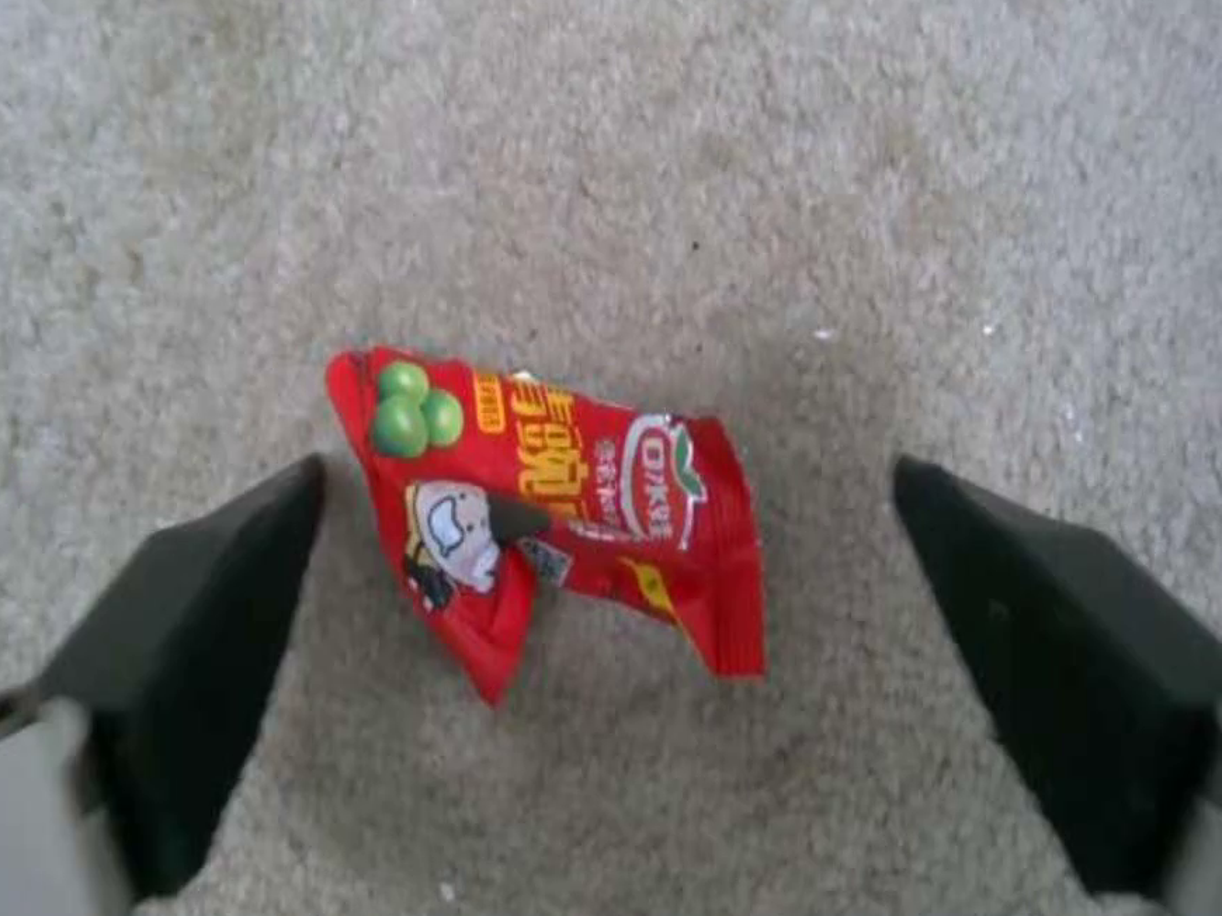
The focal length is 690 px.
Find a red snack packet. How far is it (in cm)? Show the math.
Pixel: (513, 483)
Endpoints: (380, 531), (747, 492)
Size in the image = sqrt((747 - 380)**2 + (531 - 492)**2) = 369 px
Physical size ~ 6.4 cm
Distance from the camera = focal length * physical size / size in the image = 690 * 6.4 / 369 = 12.0 cm
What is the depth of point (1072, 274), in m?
0.140
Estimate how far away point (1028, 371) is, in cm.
13.8
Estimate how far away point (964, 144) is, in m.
0.141
